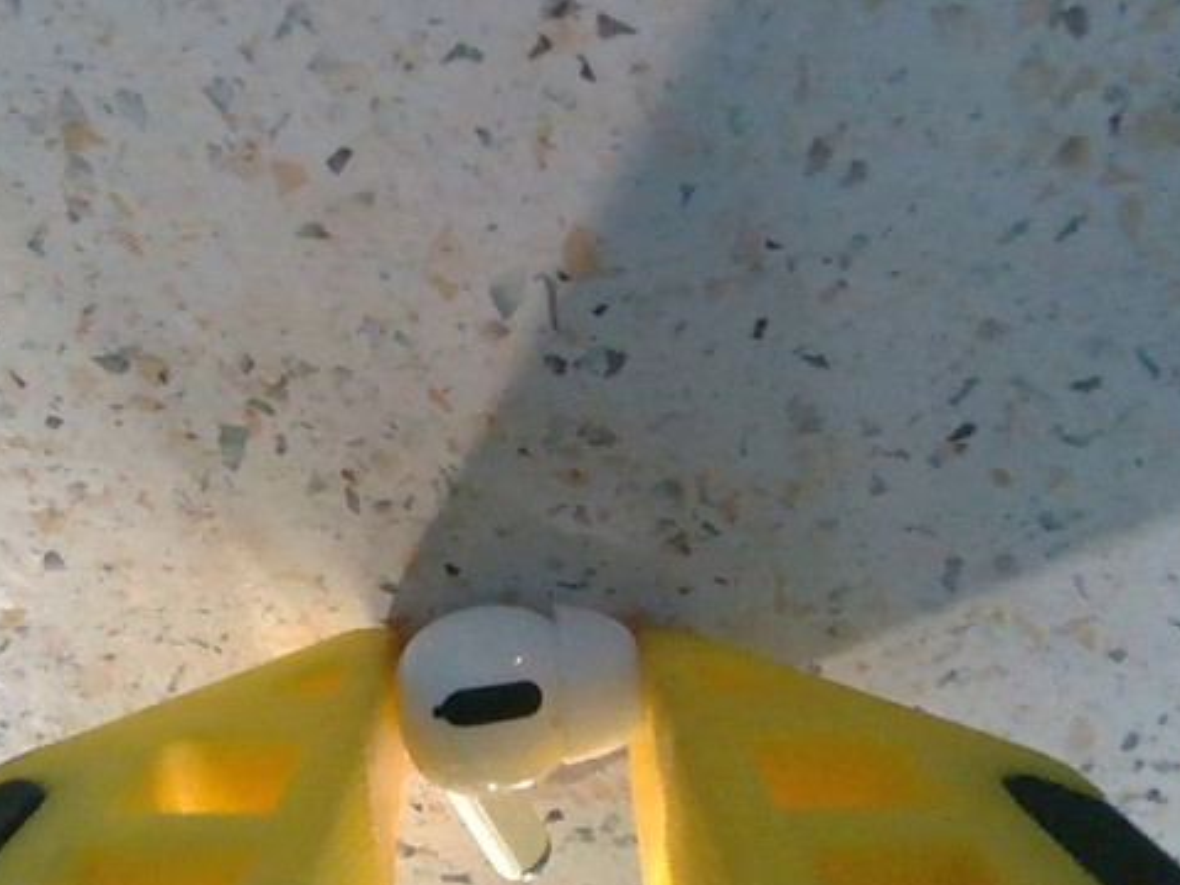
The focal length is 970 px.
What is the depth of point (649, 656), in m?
0.083
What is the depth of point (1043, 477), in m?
0.083
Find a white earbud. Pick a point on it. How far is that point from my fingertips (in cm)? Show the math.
Where the fingertips would meet: pixel (515, 679), depth ≈ 9.3 cm
White earbud: pixel (511, 691), depth ≈ 8.0 cm
Forward = object depth - fingertip depth = 8.0 - 9.3 = -1.3 cm
Right of the fingertips ≈ -0.1 cm
Down from the fingertips ≈ -0.4 cm
Total distance = sqrt(forward^2 + right^2 + down^2) = sqrt((-1.3)^2 + (-0.1)^2 + (-0.4)^2) = 1.4 cm
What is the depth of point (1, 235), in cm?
7.7
